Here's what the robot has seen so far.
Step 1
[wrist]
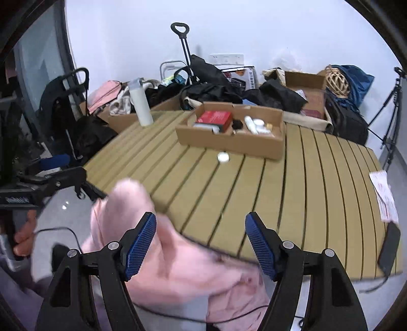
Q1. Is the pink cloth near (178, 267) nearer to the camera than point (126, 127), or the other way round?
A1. the pink cloth near (178, 267)

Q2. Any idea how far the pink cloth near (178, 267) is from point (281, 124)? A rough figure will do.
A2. 46 cm

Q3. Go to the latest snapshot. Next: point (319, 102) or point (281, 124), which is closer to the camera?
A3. point (281, 124)

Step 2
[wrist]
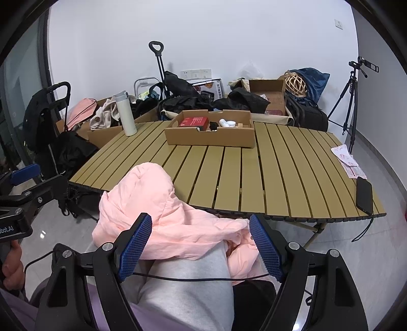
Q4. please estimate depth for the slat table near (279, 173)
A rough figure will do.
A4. 40 cm

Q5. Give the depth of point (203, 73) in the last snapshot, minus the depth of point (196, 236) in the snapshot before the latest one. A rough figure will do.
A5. 79 cm

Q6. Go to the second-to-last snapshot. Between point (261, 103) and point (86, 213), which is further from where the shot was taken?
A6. point (86, 213)

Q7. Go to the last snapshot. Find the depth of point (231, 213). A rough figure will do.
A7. 33 cm

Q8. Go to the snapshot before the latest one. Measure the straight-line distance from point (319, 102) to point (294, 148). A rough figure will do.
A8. 40 cm

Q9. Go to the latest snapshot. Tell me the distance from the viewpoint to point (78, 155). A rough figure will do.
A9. 75 cm

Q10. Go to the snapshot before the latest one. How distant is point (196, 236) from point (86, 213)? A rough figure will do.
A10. 116 cm

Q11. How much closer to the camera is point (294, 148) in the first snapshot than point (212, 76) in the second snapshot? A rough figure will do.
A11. 66 cm

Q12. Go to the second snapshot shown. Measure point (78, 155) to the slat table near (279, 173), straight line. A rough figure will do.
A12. 105 cm

